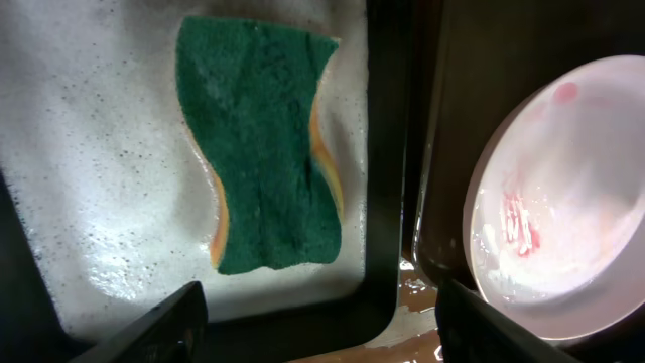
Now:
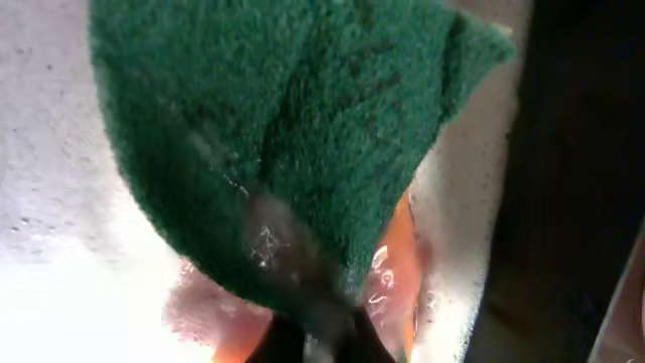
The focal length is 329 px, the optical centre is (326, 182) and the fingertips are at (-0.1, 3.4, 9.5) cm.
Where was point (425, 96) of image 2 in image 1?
[302, 65]
